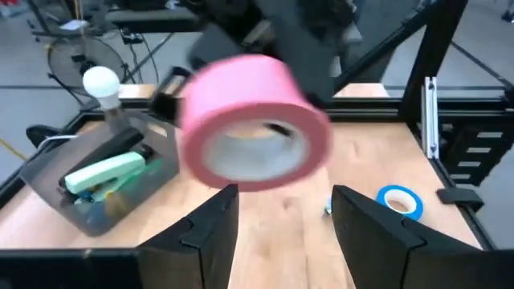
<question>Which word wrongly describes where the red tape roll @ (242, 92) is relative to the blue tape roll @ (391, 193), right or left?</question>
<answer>right</answer>
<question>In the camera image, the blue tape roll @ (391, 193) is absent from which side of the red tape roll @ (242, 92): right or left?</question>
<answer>left</answer>
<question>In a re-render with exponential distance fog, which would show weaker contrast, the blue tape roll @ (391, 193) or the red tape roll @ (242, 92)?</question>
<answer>the blue tape roll</answer>
